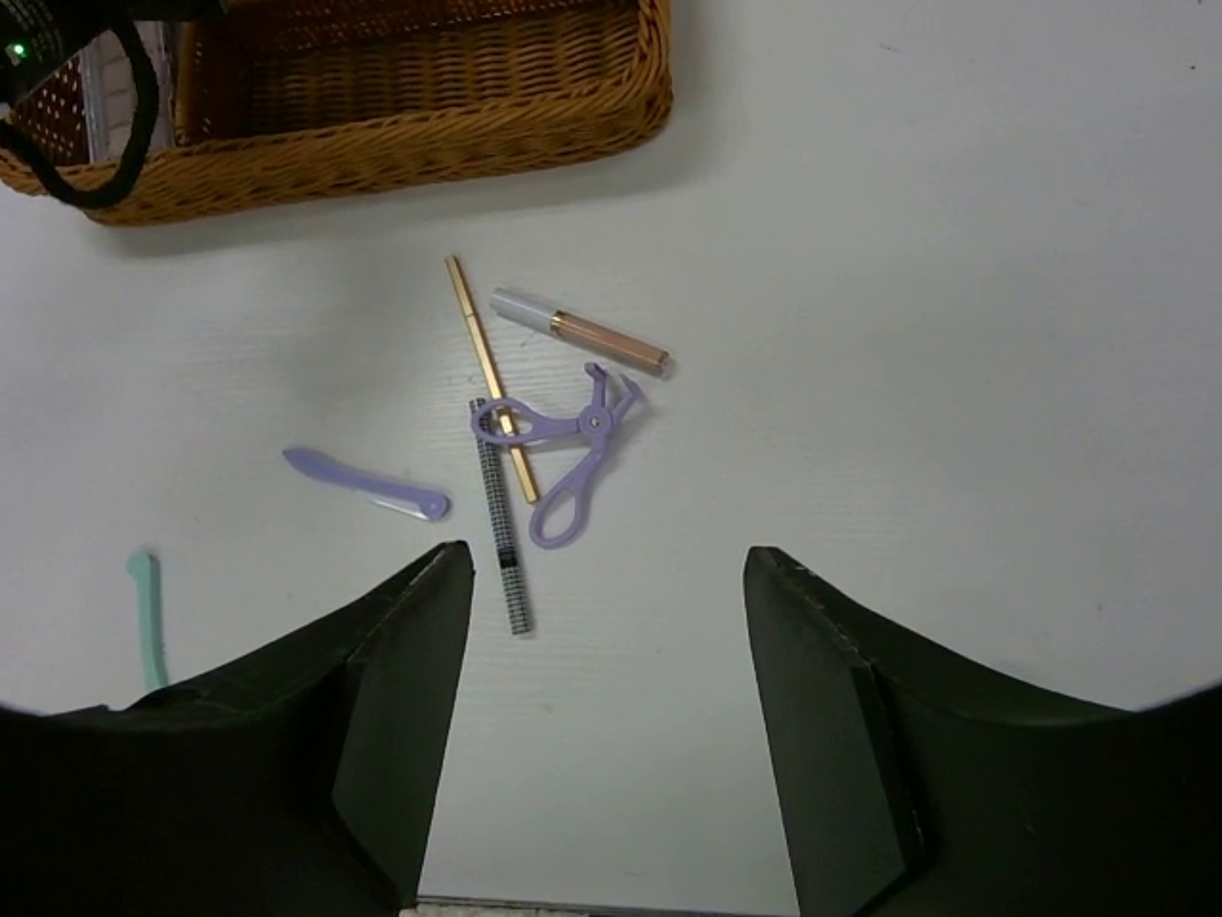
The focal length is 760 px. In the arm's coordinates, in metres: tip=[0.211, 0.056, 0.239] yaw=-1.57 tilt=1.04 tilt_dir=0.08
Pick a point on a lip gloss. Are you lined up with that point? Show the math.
Lip gloss: pixel (520, 306)
Where the gripper would land if lowered vertically: (678, 580)
Offset right in the image ~ -0.083 m
Offset up in the image ~ 0.149 m
Image right, in the arm's axes = (cos(yaw), sin(yaw)) = (cos(-1.57), sin(-1.57)) = (0.001, -1.000)
Image up, in the arm's axes = (-sin(yaw), cos(yaw)) = (1.000, 0.001)
Move = offset right * image right + offset up * image up = -0.083 * (0.001, -1.000) + 0.149 * (1.000, 0.001) = (0.149, 0.083) m
Goal = tip + move = (0.211, 0.056) + (0.149, 0.083) = (0.360, 0.139) m
Length of the move = sqrt(0.149**2 + 0.083**2) = 0.171 m
Lined up (within 0.02 m)? 0.171 >= 0.02, so no
